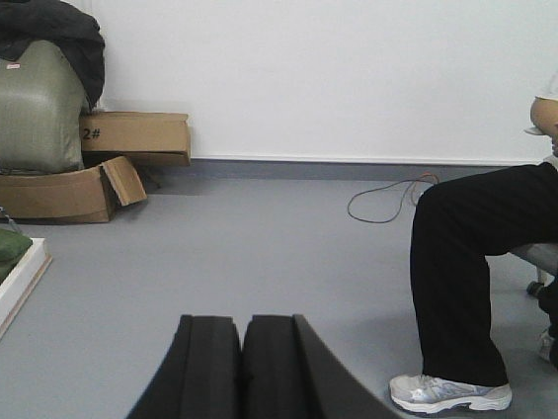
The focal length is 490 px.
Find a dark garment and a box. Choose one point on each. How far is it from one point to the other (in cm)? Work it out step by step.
Dark garment: pixel (471, 217), depth ≈ 116.7 cm
Box: pixel (153, 138), depth ≈ 222.1 cm
Difference in the image plane ≈ 101.1 cm
Depth difference = 222.1 - 116.7 = 105.4 cm
Distance = √(difference in the image plane² + depth difference²) = √(101.1² + 105.4²) = 146.0 cm
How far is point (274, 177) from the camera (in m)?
2.608
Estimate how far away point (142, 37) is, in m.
2.287
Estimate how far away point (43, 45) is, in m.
2.049
